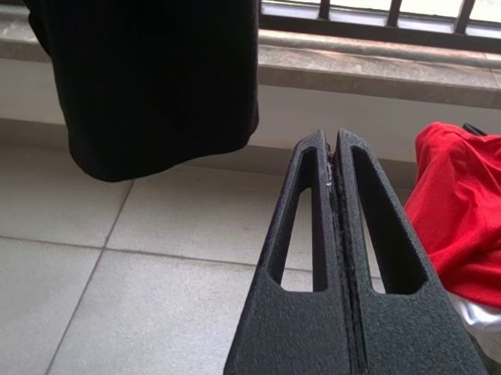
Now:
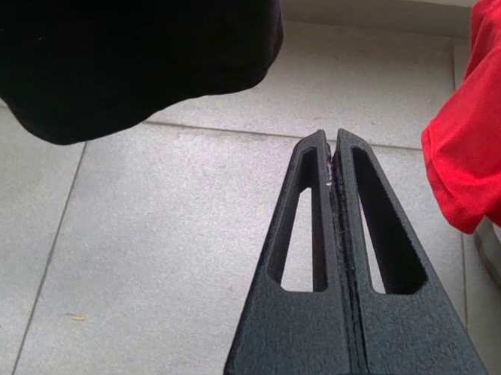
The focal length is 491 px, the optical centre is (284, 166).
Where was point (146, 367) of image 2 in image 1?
out of view
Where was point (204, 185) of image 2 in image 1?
[199, 308]
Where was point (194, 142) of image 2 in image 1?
[191, 270]
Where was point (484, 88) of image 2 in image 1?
[426, 188]
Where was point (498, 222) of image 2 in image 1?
[447, 287]
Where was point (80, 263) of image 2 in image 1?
out of view
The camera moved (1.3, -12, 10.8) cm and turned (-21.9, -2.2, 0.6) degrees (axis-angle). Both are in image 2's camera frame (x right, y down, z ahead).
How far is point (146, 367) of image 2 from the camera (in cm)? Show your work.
Match in image 1: out of view, so can't triangulate
Depth by eye ≈ 66.8 cm
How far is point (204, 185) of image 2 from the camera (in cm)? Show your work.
Match in image 1: (199, 308)
Lens distortion: small
Corrected for the turn = (199, 308) rotated by (21.9, 2.2, -0.6) degrees = (222, 117)
Shift in y = 117 - 185 = -68 px
Pixels from centre = 117 - 166 = -49 px
Depth = (focal length * move down - pixels from centre * move ahead) / shift = (491 * (-12) - (-49) * 10.8) / (-68) = (-5892 - (-529.2)) / (-68) = -5362.8 / (-68) = 78.9 cm
